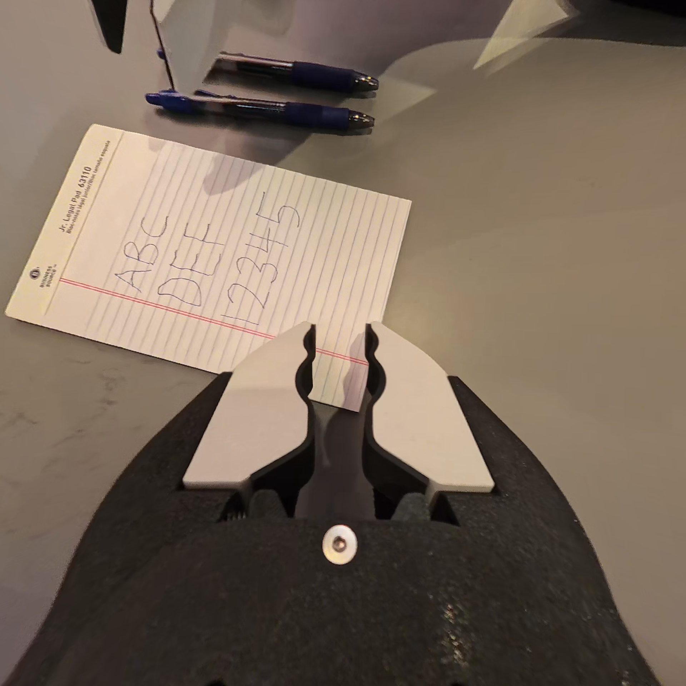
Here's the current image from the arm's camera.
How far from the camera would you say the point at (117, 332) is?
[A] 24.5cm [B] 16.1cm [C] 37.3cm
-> B
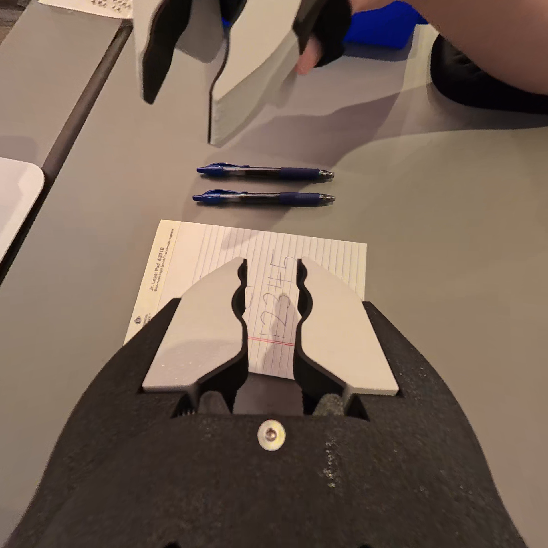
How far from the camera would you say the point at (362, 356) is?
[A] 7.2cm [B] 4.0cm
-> A
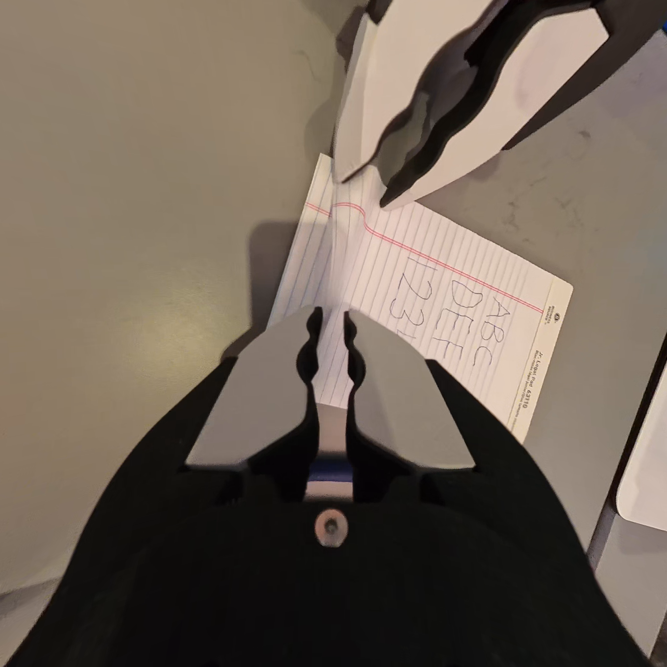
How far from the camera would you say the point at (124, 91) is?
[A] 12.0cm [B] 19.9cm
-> A
